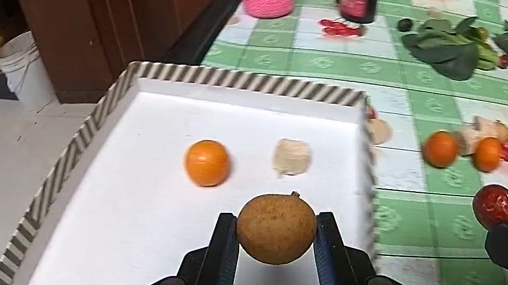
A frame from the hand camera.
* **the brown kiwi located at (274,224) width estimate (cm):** 2.6
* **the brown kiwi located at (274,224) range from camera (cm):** 10.5
